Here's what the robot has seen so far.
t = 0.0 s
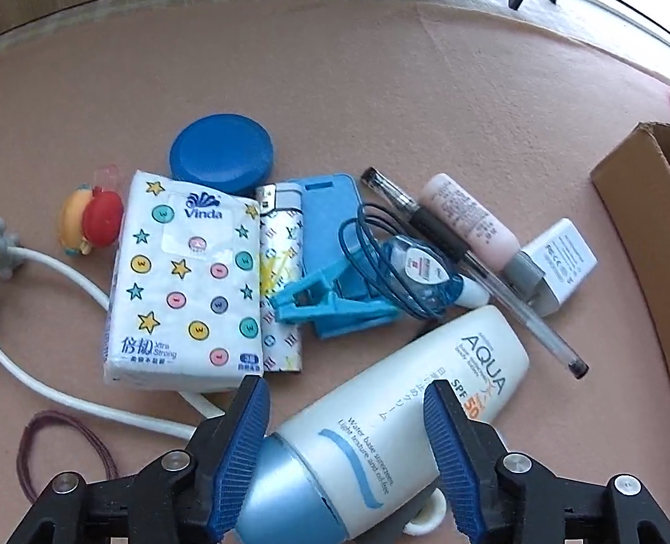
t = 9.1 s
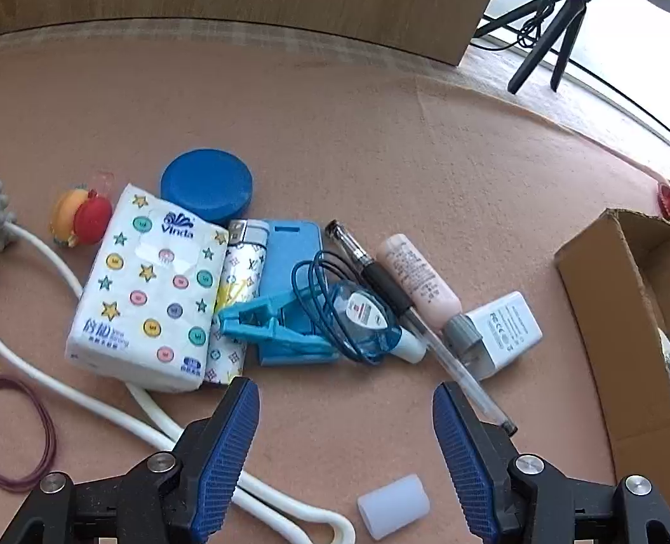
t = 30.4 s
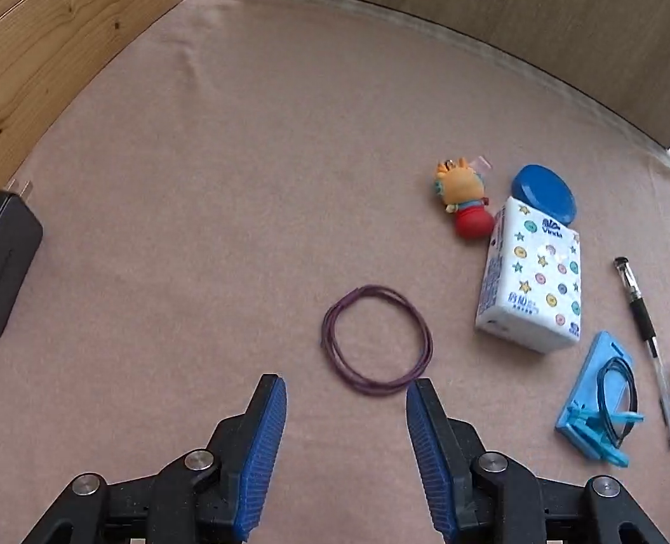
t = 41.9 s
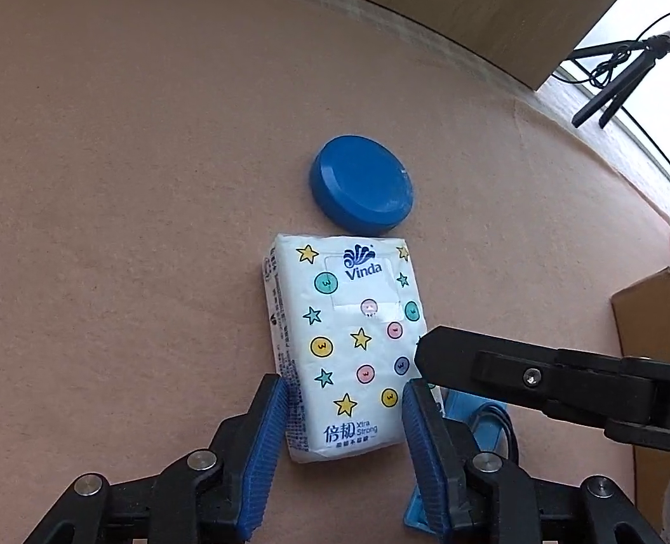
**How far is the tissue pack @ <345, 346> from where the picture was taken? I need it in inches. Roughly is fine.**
5

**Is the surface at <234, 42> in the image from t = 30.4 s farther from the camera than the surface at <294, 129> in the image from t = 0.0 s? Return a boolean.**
true

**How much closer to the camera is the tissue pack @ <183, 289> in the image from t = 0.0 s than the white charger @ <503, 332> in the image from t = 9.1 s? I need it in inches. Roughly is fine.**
3

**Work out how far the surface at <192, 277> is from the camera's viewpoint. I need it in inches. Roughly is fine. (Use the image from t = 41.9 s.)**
5

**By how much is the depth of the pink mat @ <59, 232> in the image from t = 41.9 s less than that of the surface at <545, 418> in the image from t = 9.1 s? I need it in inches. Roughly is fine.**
3

